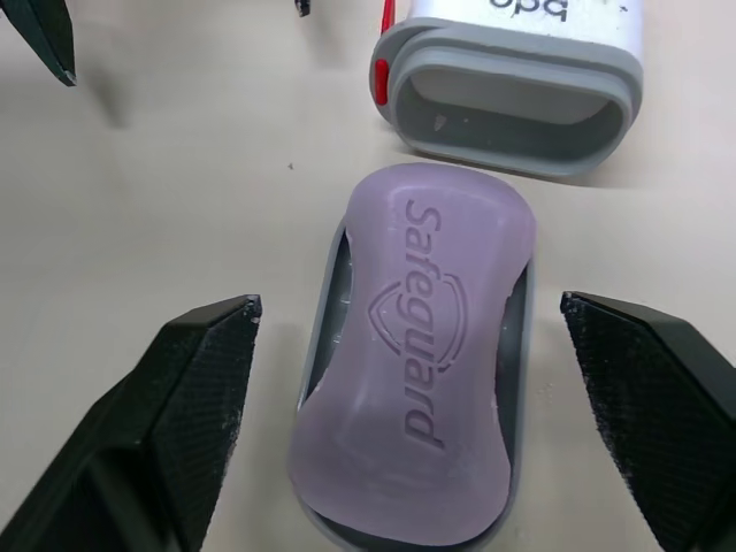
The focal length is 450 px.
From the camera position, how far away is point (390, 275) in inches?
4.06

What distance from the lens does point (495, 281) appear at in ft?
0.344

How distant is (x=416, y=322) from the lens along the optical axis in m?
0.098

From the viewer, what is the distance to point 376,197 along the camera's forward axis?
0.112m

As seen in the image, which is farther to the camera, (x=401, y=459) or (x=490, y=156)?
(x=490, y=156)

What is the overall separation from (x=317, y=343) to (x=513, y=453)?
0.184 ft

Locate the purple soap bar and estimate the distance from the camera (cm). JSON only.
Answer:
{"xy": [431, 368], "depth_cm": 9.4}

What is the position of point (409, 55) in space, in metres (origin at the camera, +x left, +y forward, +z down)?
(-0.010, 0.122, -0.060)

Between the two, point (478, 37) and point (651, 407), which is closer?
point (651, 407)

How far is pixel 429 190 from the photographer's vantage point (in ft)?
0.367

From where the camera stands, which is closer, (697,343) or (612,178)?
(697,343)

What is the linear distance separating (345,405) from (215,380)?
0.095 ft

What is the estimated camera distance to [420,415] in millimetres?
90

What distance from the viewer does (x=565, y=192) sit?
14.6cm

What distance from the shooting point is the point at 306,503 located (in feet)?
0.300

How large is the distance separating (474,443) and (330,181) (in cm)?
9.4

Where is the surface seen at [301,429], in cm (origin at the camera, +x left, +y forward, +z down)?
(1.5, 9.4, 3.2)

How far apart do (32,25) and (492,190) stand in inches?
5.60
